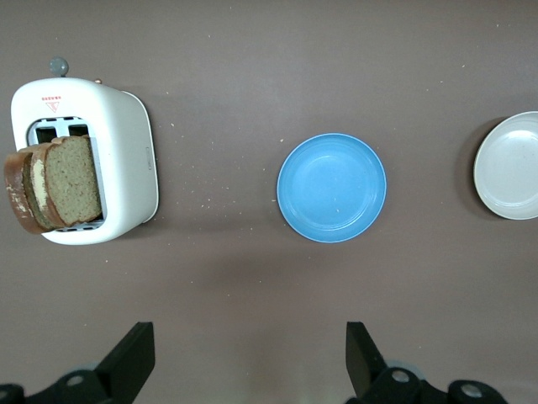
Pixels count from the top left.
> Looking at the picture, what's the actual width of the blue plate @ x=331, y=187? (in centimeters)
19.9 cm.
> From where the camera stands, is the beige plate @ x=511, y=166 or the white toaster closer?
The white toaster.
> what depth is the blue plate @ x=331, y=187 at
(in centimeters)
60.3 cm.
